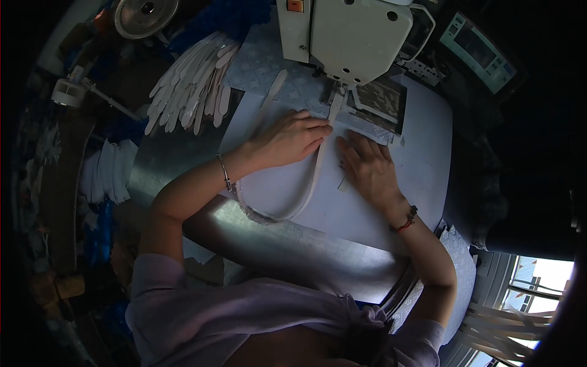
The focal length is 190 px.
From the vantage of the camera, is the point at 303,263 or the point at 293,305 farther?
the point at 303,263

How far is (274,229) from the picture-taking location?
342 mm

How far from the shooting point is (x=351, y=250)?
1.110 feet

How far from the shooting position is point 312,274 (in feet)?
1.12

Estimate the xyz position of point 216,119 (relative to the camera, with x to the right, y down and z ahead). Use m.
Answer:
(-0.174, -0.134, 0.358)

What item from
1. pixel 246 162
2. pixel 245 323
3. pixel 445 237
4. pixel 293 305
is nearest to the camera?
pixel 245 323

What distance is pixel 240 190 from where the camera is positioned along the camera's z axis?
0.34m

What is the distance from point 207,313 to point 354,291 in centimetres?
29.5

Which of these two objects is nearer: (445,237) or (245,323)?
(245,323)

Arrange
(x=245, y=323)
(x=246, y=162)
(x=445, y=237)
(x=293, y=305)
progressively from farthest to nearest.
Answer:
(x=445, y=237), (x=246, y=162), (x=293, y=305), (x=245, y=323)

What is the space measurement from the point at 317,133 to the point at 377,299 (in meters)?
0.37

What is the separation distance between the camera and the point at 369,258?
0.34 m

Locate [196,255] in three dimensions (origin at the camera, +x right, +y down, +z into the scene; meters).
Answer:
(-0.664, 0.476, 1.037)

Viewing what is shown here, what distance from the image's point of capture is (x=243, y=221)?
34.3 centimetres

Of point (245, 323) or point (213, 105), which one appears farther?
point (213, 105)

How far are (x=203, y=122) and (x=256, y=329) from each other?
39.8cm

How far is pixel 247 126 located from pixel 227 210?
0.557 feet

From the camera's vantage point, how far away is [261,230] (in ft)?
1.13

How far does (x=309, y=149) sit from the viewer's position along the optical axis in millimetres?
328

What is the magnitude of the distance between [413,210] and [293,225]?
21.7cm

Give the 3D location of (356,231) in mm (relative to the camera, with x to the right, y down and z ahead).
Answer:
(112, 93, 341)

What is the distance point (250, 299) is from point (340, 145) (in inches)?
11.95

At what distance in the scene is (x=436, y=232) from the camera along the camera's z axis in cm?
33.3
